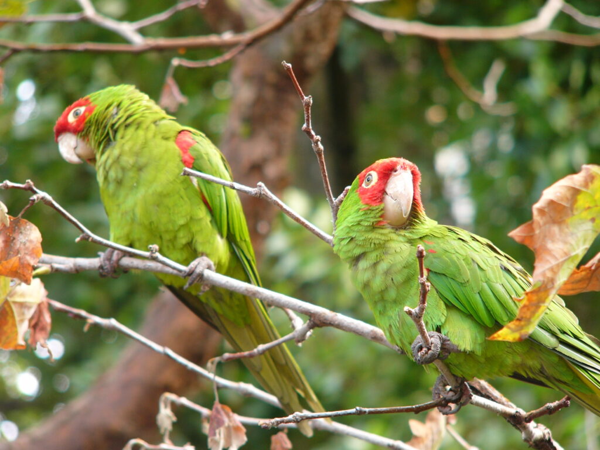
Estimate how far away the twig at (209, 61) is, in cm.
305.0
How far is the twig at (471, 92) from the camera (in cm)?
350.0
